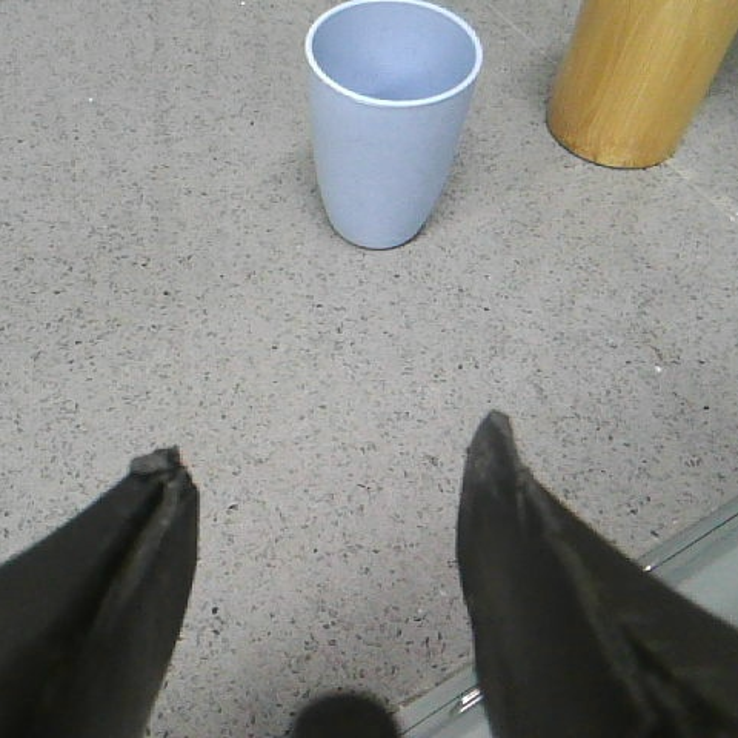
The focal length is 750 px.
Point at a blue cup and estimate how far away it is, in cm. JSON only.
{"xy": [395, 65], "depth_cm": 37.5}
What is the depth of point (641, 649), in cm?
7.1
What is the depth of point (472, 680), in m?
0.282
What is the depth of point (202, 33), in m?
0.514
